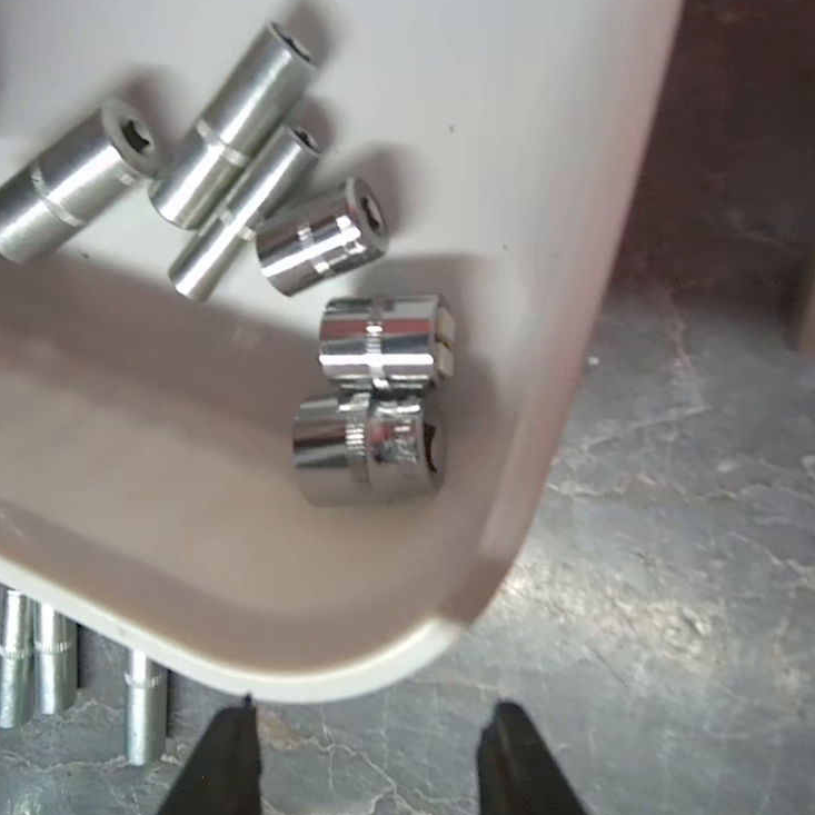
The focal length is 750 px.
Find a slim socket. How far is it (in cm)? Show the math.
Pixel: (286, 161)
Opposite edges: (179, 291), (307, 133)
Apparent size = √((307 - 179)² + (291 - 133)²) = 203 px
Physical size ≈ 5.0 cm
Distance from the camera = focal length × physical size / apparent size = 750 × 5.0 / 203 = 18.5 cm
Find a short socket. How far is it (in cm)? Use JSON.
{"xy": [108, 157], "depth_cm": 18.2}
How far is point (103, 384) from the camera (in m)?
0.21
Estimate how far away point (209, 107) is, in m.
0.17
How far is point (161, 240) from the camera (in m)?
0.20
